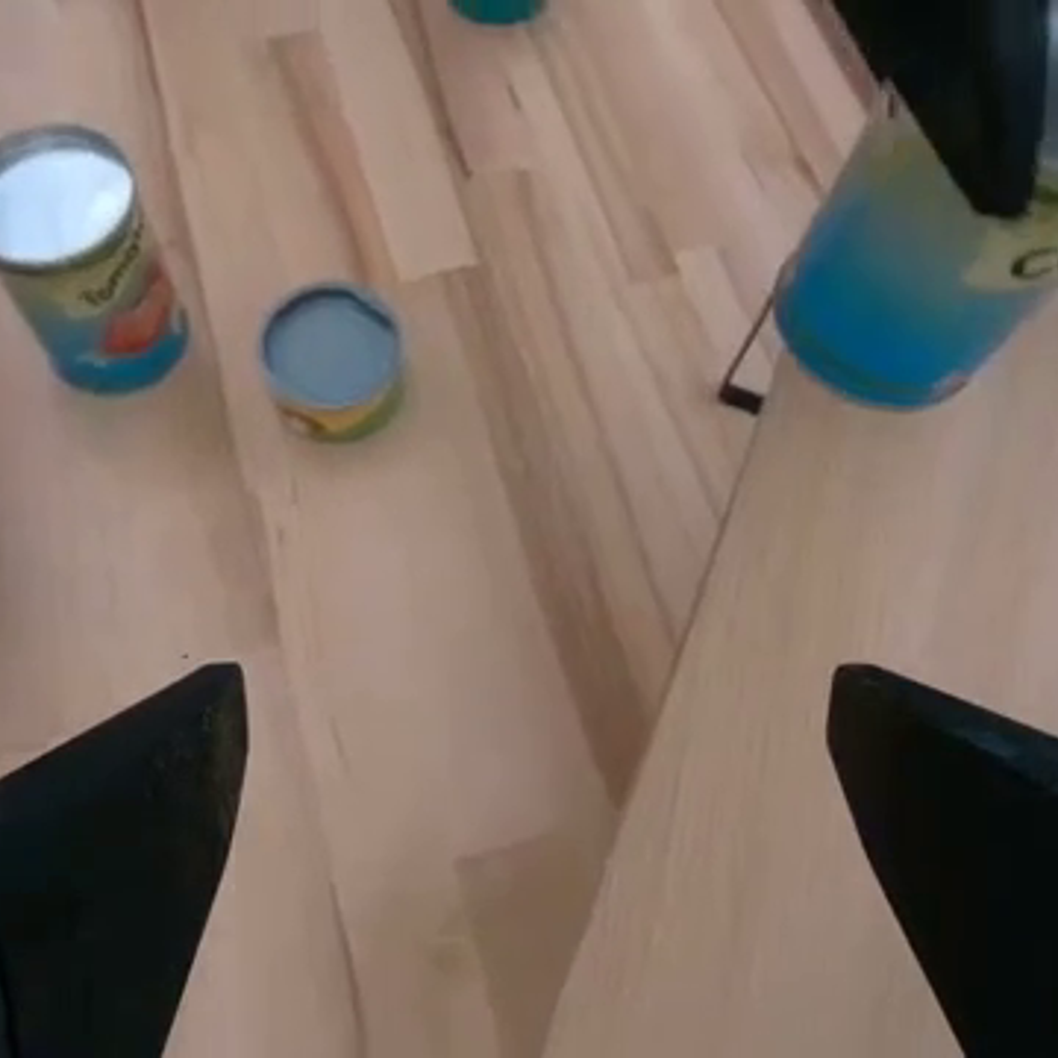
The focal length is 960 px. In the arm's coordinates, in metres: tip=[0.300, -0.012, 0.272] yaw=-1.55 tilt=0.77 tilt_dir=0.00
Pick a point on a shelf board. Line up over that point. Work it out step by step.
Shelf board: at (1000, 648)
Where the gripper would land: (477, 881)
Gap right in the picture ≈ 0.139 m
Gap up in the picture ≈ 0.051 m
Picture right, in the arm's axes = (cos(yaw), sin(yaw)) = (cos(-1.55), sin(-1.55)) = (0.021, -1.000)
Picture up, in the arm's axes = (-sin(yaw), cos(yaw)) = (1.000, 0.021)
Move = gap right × picture right + gap up × picture up = 0.139 × (0.021, -1.000) + 0.051 × (1.000, 0.021) = (0.054, -0.138) m
Goal = tip + move = (0.300, -0.012) + (0.054, -0.138) = (0.354, -0.150) m
Length of the move = √(0.054² + (-0.138)²) = 0.148 m
Already lined up (within 0.02 m)? 0.148 ≥ 0.02, so no
